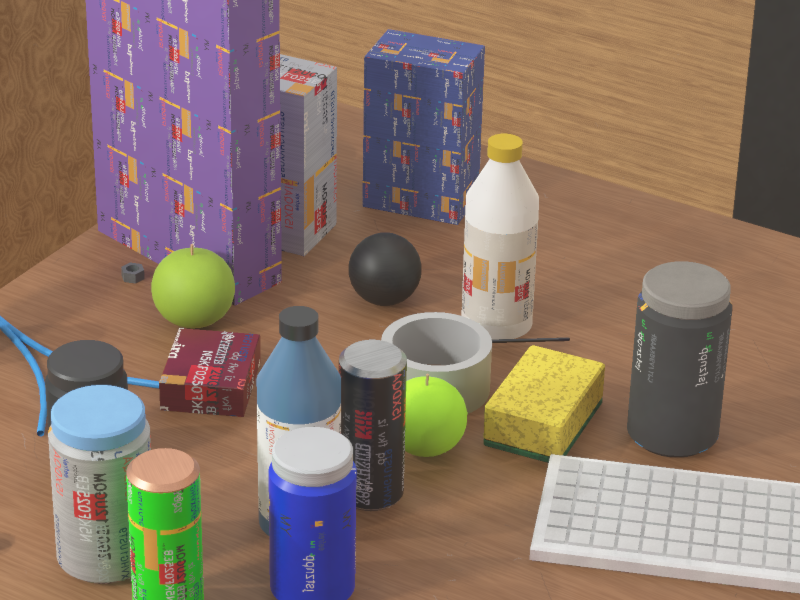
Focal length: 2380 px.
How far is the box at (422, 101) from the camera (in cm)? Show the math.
Real size: about 17.6 cm
Endpoints: (417, 216), (425, 35)
Size in the image = sqrt((425 - 417)^2 + (216 - 35)^2) = 181 px
Distance from the camera = focal length * real size / size in the image = 2380 * 17.6 / 181 = 231.4 cm
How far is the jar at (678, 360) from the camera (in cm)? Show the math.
Real size: about 16.2 cm
Endpoints: (668, 456), (689, 262)
Size in the image = sqrt((689 - 668)^2 + (456 - 262)^2) = 195 px
Distance from the camera = focal length * real size / size in the image = 2380 * 16.2 / 195 = 197.7 cm
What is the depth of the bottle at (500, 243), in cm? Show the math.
Real size: about 18.8 cm
Endpoints: (496, 338), (505, 134)
Size in the image = sqrt((505 - 496)^2 + (338 - 134)^2) = 204 px
Distance from the camera = focal length * real size / size in the image = 2380 * 18.8 / 204 = 219.3 cm
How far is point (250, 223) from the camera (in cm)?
213.8
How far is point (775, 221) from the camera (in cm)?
364.0
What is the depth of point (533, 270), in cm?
211.0
